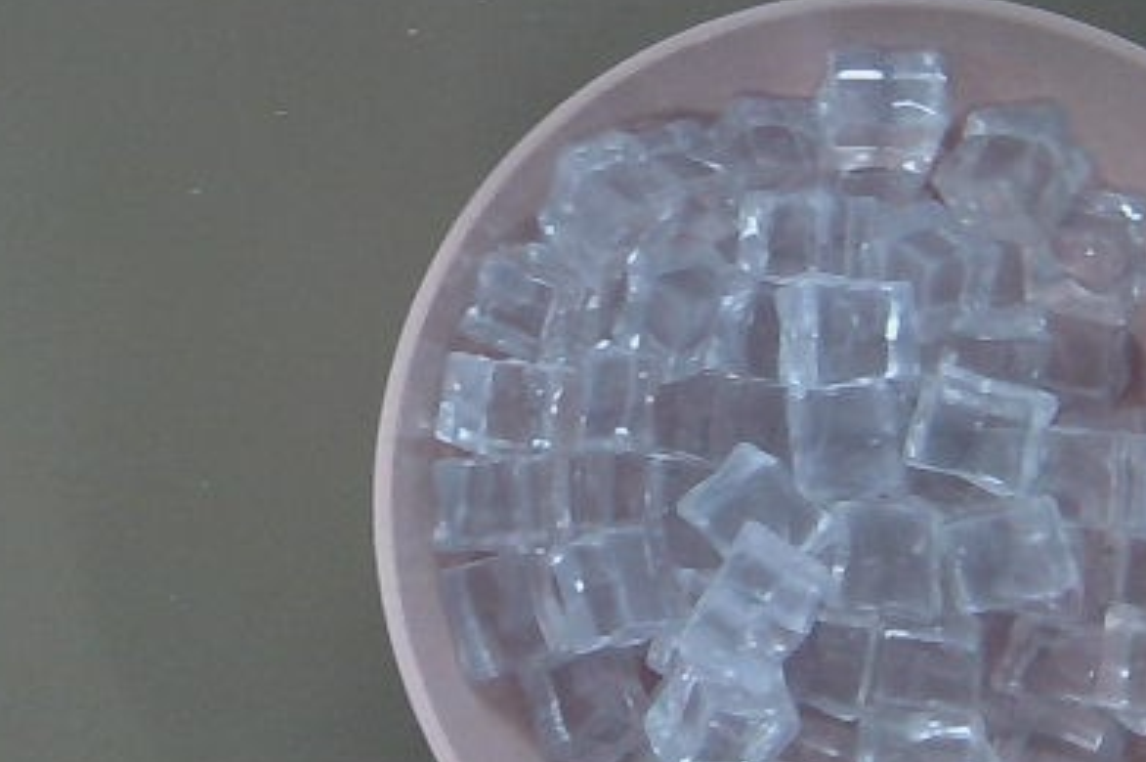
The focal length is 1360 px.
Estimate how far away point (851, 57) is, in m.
0.287
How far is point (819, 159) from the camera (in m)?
0.295
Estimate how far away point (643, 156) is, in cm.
29.0
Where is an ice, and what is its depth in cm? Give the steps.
Location: (977, 429)
Edges: (915, 409), (1038, 448)
Apparent size = √((1038 - 915)² + (448 - 409)²) = 129 px
Physical size ≈ 2.6 cm
Distance = focal length · physical size / apparent size = 1360 · 2.6 / 129 = 27.4 cm
